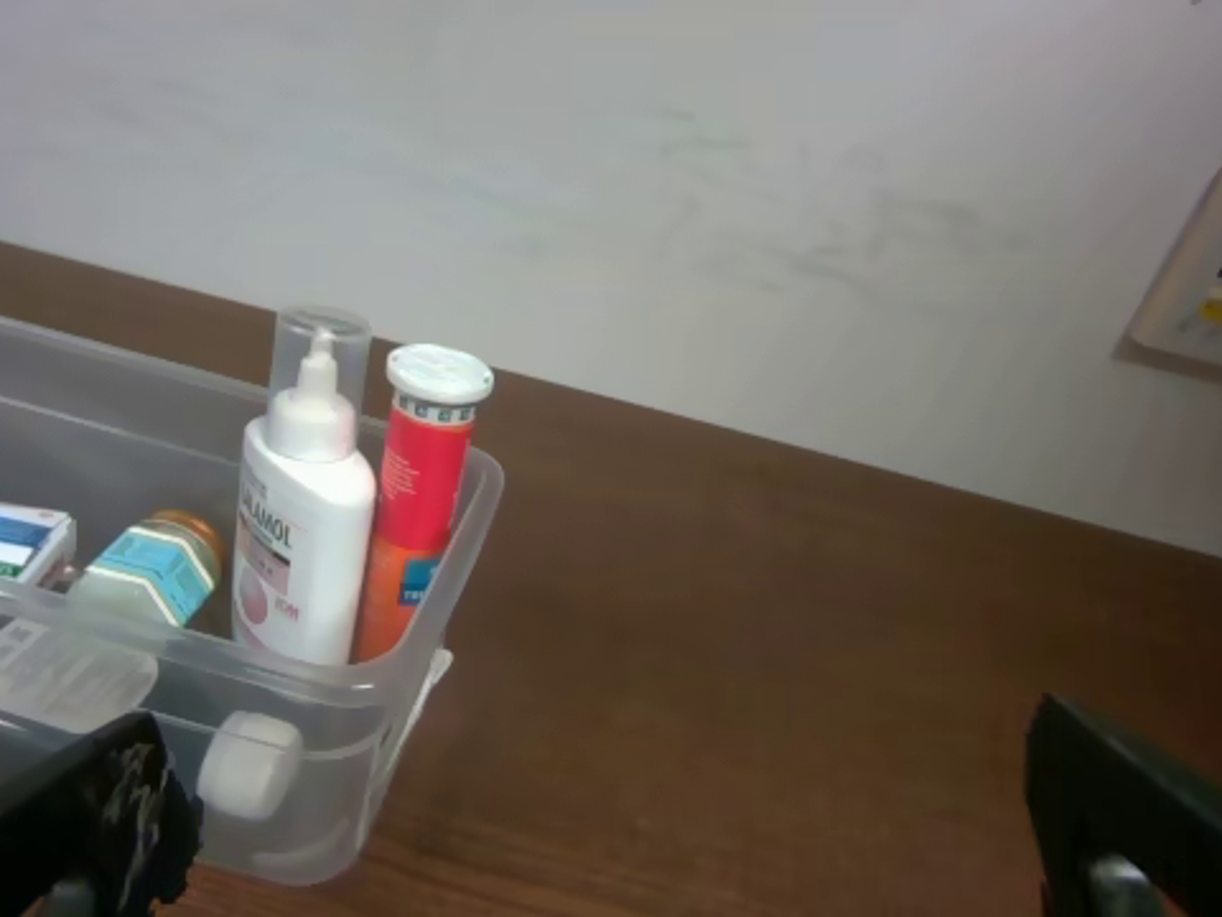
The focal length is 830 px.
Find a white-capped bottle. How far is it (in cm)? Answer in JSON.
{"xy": [309, 480], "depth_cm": 26.7}
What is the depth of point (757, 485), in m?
0.555
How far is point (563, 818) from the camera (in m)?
0.294
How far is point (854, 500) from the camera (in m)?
0.568
